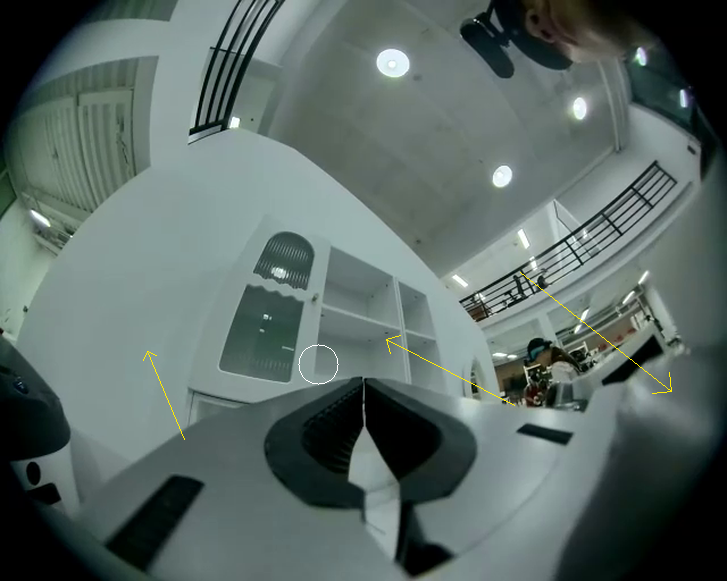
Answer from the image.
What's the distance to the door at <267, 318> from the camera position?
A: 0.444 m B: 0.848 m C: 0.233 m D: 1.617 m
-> A
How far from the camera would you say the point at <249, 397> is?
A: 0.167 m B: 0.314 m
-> B
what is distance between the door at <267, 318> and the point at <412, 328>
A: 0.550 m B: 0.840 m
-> B
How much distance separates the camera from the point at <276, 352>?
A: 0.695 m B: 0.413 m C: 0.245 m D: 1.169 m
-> B
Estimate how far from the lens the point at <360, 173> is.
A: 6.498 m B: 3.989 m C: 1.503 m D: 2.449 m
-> B
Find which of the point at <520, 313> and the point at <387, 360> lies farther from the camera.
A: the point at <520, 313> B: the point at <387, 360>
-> A
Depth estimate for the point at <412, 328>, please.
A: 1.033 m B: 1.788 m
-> A
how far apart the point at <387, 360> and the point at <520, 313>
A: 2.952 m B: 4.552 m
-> B
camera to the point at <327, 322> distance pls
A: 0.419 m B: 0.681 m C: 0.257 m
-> B
